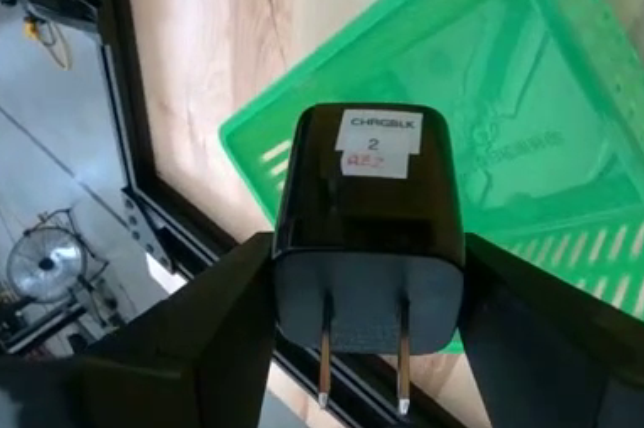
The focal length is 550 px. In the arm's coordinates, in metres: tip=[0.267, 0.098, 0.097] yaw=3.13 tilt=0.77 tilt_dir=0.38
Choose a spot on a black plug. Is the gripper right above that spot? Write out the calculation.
Black plug: pixel (366, 235)
Spot straight below the gripper: (369, 259)
Offset right in the image: about 0.007 m
Offset up in the image: about 0.018 m
Image right, in the arm's axes = (cos(yaw), sin(yaw)) = (cos(3.13), sin(3.13)) = (-1.000, 0.012)
Image up, in the arm's axes = (-sin(yaw), cos(yaw)) = (-0.012, -1.000)
Move = offset right * image right + offset up * image up = 0.007 * (-1.000, 0.012) + 0.018 * (-0.012, -1.000) = (-0.007, -0.018) m
New position = tip + move = (0.267, 0.098) + (-0.007, -0.018) = (0.260, 0.080) m
Distance to move = sqrt((-0.007)^2 + (-0.018)^2) = 0.019 m
Lined up (within 0.02 m)? 0.019 < 0.02, so yes
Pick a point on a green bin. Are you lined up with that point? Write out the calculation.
Green bin: pixel (518, 108)
Spot straight below the gripper: (369, 259)
Offset right in the image: about -0.017 m (measured parallel to the ground, though from here the point appears right of the landing spot)
Offset up in the image: about -0.019 m (measured parallel to the ground, though from here the point appears above the landing spot)
Image right, in the arm's axes = (cos(yaw), sin(yaw)) = (cos(3.13), sin(3.13)) = (-1.000, 0.012)
Image up, in the arm's axes = (-sin(yaw), cos(yaw)) = (-0.012, -1.000)
Move = offset right * image right + offset up * image up = -0.017 * (-1.000, 0.012) + (-0.019) * (-0.012, -1.000) = (0.017, 0.019) m
New position = tip + move = (0.267, 0.098) + (0.017, 0.019) = (0.284, 0.117) m
Distance to move = sqrt(0.017^2 + 0.019^2) = 0.025 m
Lined up (within 0.02 m)? 0.025 >= 0.02, so no
